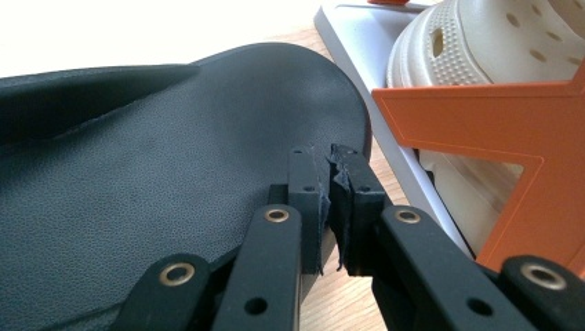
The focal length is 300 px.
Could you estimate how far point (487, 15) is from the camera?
14.5 centimetres

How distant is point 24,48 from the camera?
130 mm

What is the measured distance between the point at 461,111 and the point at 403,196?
56 mm

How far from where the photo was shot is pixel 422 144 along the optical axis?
5.98 inches

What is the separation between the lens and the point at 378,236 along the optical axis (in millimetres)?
76

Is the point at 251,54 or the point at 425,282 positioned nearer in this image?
the point at 425,282

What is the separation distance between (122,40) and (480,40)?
0.175m

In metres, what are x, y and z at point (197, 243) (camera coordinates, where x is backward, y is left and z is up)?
(-0.094, 0.030, -0.024)

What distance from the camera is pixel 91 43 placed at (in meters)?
0.142

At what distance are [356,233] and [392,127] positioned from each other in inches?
3.96

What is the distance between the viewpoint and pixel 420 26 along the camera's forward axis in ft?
0.568

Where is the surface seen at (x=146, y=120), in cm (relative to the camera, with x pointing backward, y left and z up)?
(-11.6, 5.7, 1.8)

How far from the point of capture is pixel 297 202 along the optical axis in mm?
80

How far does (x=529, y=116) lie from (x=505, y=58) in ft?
0.138

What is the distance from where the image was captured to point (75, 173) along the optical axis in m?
0.099

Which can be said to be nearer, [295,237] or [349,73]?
[295,237]

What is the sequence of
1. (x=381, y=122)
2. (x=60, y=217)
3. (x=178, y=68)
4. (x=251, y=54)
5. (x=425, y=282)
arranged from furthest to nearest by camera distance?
(x=381, y=122), (x=251, y=54), (x=178, y=68), (x=60, y=217), (x=425, y=282)

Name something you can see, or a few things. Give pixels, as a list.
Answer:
- black sandal (157,171)
